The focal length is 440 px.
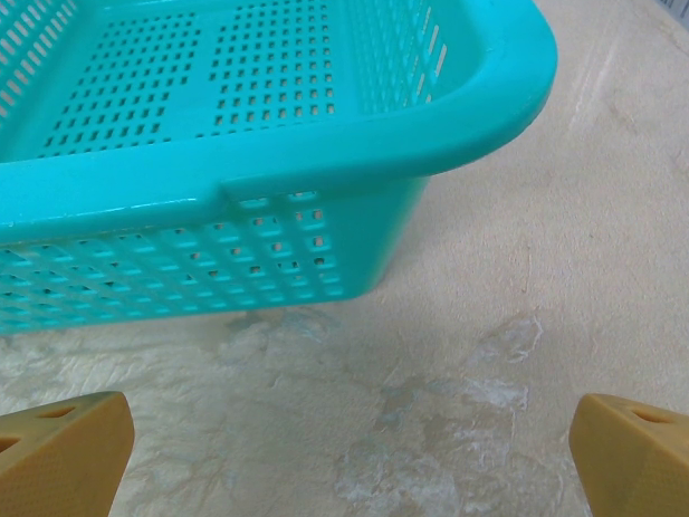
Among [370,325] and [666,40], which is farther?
[666,40]

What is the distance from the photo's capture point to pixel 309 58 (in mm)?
273

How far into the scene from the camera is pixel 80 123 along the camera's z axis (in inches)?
10.10

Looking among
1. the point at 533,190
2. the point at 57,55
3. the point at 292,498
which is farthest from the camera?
the point at 57,55

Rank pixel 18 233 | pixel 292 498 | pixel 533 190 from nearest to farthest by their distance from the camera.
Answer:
pixel 18 233 → pixel 292 498 → pixel 533 190

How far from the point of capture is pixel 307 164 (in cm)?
7.6

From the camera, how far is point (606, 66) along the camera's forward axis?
0.823 ft

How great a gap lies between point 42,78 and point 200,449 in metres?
0.27

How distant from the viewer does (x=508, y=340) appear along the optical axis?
0.16m

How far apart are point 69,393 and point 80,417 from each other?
0.10m

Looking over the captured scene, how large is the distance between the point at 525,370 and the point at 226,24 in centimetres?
29.8

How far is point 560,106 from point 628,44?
8.0 centimetres

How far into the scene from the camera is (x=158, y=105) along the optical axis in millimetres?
261

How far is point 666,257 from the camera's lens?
0.17m

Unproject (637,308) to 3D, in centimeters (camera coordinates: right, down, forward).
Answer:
(10.8, 1.9, 16.1)

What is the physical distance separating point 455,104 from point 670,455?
67mm

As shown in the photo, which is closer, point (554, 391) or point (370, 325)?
point (554, 391)

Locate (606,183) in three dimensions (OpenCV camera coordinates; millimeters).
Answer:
(120, -34, 198)

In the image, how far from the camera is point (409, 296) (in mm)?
173

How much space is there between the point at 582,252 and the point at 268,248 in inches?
5.12

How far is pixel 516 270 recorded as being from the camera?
0.576 ft

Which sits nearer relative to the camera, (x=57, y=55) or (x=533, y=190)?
(x=533, y=190)

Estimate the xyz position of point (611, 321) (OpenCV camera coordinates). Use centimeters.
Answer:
(9.8, 2.3, 15.9)
